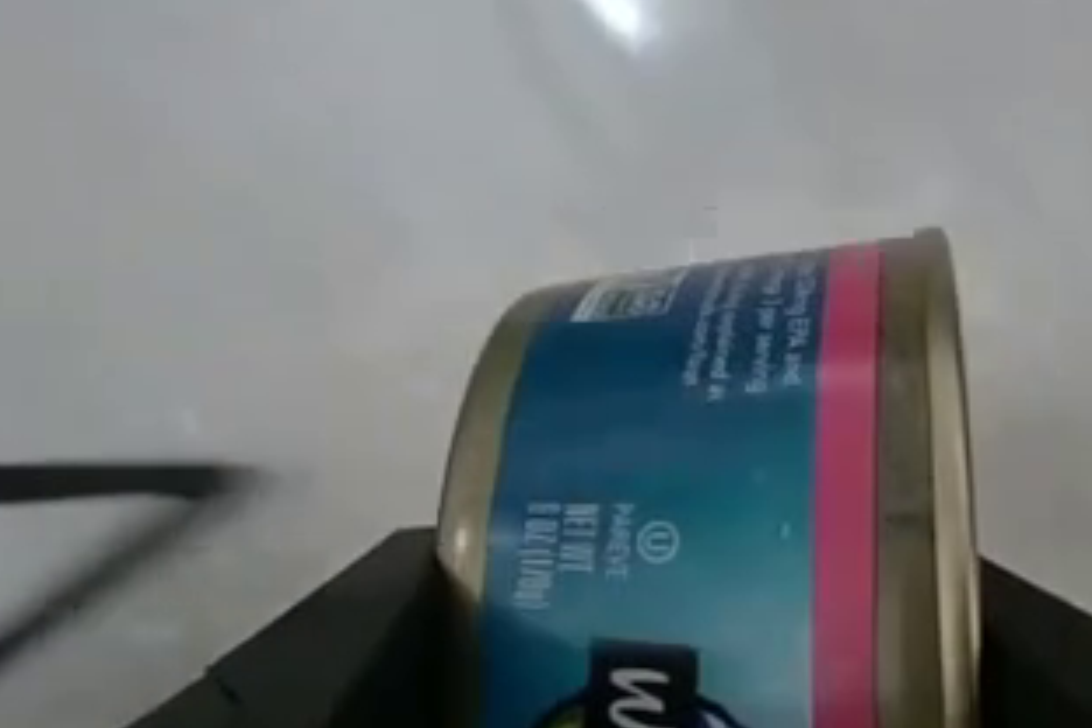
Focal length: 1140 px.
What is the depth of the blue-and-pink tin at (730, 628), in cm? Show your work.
Physical span ≈ 4.0 cm
Opposite edges: (458, 631), (979, 626)
Span in pixels = √((979 - 458)² + (631 - 626)²) = 521 px
Distance from the camera = focal length × physical span / span in pixels = 1140 × 4.0 / 521 = 8.8 cm
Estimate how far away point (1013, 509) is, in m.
0.240
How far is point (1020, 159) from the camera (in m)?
0.241
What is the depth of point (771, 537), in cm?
8.4
